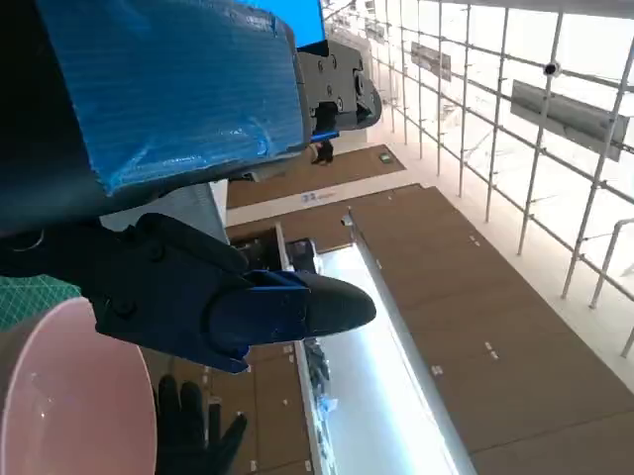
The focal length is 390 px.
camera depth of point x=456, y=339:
227.7cm
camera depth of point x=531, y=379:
200.0cm
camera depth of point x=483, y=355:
215.9cm
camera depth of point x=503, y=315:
236.3cm
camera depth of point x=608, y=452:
167.0cm
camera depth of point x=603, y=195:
246.2cm
